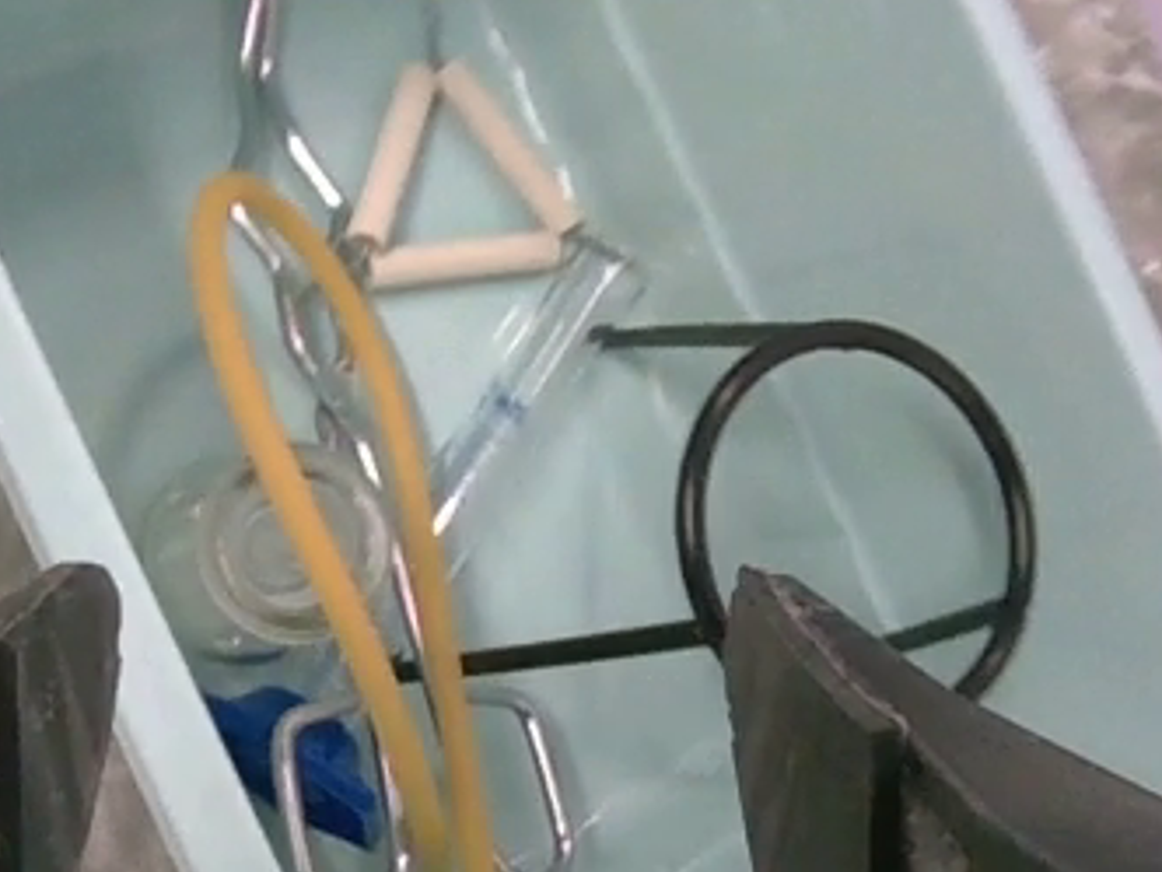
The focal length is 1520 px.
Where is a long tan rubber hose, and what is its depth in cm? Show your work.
Position in the image: (229, 194)
Opposite edges: (223, 172), (489, 813)
Size in the image = sqrt((489 - 223)^2 + (813 - 172)^2) = 694 px
Real size ≈ 14.8 cm
Distance = focal length * real size / size in the image = 1520 * 14.8 / 694 = 32.4 cm
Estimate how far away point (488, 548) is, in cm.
39.4
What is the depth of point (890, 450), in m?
0.364
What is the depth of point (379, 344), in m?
0.364
